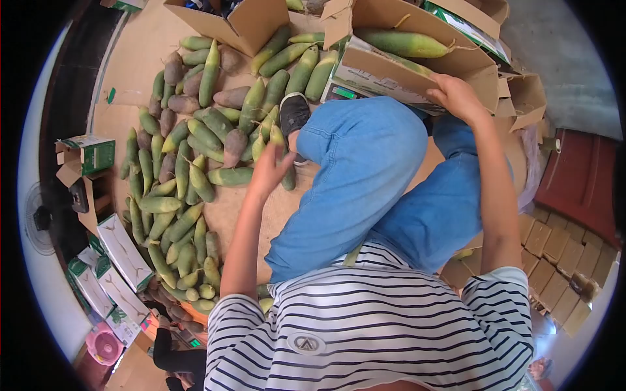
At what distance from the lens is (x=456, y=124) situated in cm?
43.3

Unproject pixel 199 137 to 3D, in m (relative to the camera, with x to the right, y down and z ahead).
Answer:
(-0.408, -0.175, 0.549)

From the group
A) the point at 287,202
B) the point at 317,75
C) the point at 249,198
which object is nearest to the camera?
the point at 249,198

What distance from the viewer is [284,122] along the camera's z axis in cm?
59.3

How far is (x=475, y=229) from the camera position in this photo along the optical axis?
30.2cm

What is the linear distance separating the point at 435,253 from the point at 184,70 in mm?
1030

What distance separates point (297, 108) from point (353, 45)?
1.090 feet

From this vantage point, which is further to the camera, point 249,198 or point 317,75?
point 317,75

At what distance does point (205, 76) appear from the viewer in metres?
0.502

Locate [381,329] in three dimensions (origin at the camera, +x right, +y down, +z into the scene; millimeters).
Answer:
(66, 160, 184)

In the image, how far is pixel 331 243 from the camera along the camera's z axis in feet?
0.966

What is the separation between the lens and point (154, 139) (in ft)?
1.885

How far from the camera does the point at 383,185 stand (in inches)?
9.08

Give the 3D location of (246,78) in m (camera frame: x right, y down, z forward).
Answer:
(-0.273, -0.391, 0.581)

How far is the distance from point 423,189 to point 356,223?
241 millimetres

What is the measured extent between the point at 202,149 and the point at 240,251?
44.9 centimetres

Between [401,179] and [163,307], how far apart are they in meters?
1.466

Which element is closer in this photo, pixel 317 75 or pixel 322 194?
pixel 322 194

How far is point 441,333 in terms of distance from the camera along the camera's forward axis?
0.156 m

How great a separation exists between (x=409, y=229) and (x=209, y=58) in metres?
0.770

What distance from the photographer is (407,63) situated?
1.233ft

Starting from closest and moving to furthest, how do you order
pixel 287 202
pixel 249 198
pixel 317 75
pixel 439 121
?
1. pixel 249 198
2. pixel 439 121
3. pixel 317 75
4. pixel 287 202

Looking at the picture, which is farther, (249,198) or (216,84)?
(216,84)
